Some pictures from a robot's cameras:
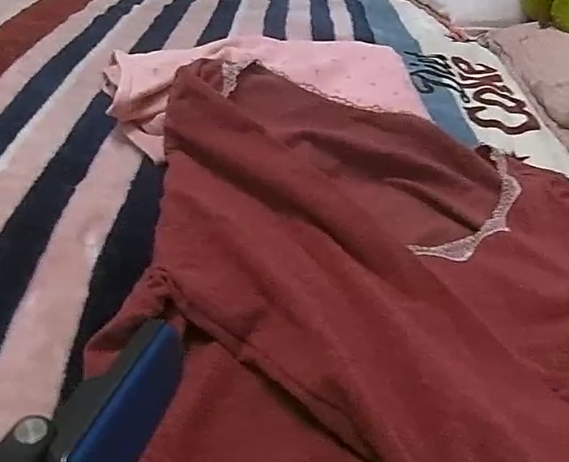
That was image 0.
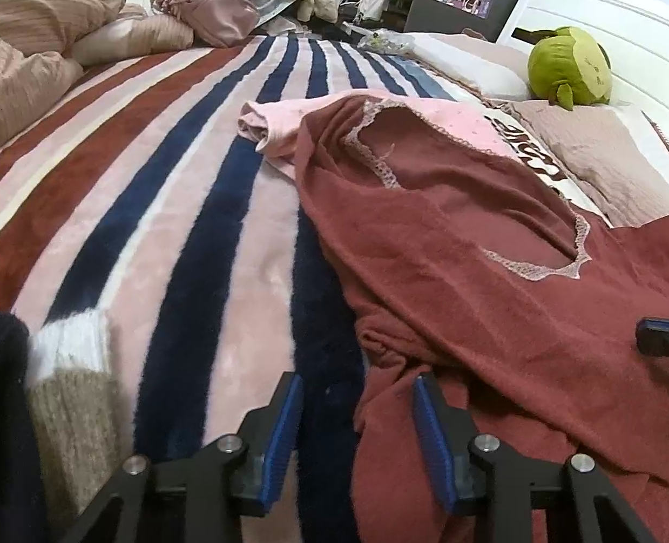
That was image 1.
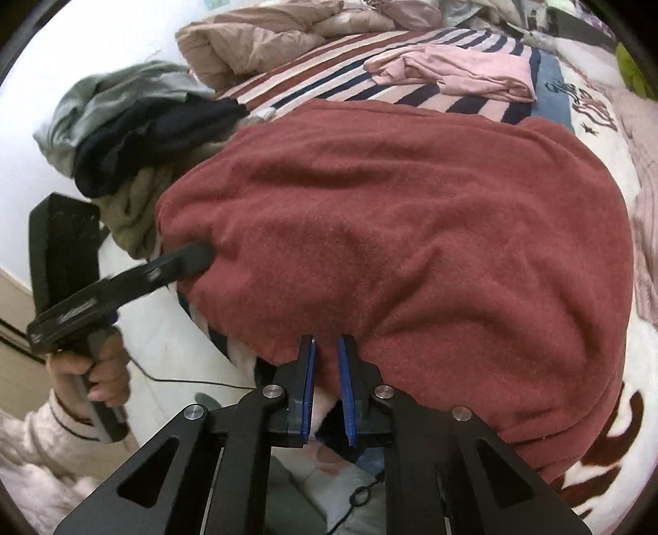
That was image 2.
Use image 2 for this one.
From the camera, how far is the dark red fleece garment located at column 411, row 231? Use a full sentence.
The camera depth at the dark red fleece garment located at column 411, row 231 is 0.118 m.
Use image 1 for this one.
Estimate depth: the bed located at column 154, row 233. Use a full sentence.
The distance from the camera to the bed located at column 154, row 233 is 0.180 m.
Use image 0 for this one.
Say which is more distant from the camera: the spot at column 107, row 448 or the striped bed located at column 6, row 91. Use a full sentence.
Of the two, the spot at column 107, row 448 and the striped bed located at column 6, row 91, the farther is the striped bed located at column 6, row 91.
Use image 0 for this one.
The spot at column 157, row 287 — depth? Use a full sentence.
The range from the camera to the spot at column 157, row 287 is 0.224 m.
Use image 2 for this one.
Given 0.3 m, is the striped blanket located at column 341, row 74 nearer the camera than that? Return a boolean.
false
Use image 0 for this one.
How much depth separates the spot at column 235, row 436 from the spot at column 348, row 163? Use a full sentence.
Compared with the spot at column 235, row 436, the spot at column 348, row 163 is farther from the lens by 0.170 m.
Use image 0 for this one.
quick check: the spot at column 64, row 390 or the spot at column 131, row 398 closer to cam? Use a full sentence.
Between the spot at column 64, row 390 and the spot at column 131, row 398, the one more in the foreground is the spot at column 131, row 398.
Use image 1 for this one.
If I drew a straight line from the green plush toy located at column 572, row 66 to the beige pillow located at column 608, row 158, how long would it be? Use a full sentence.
Between the green plush toy located at column 572, row 66 and the beige pillow located at column 608, row 158, the distance is 0.289 m.
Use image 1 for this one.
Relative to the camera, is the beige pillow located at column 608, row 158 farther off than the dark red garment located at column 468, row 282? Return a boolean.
true
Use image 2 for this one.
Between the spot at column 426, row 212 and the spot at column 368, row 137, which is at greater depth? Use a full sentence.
From the camera's viewpoint, the farther of the spot at column 426, row 212 and the spot at column 368, row 137 is the spot at column 368, row 137.
